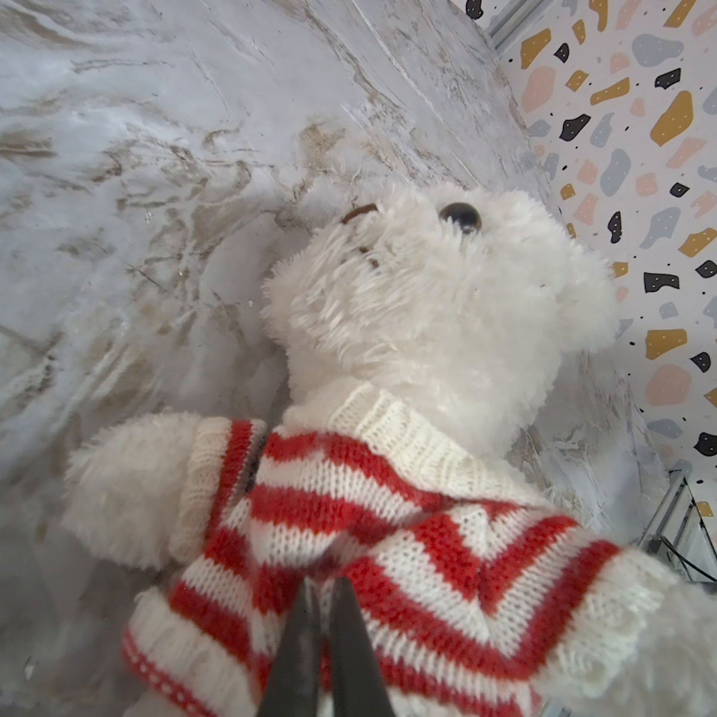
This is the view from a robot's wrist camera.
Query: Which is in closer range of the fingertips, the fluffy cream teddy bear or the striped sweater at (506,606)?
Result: the striped sweater
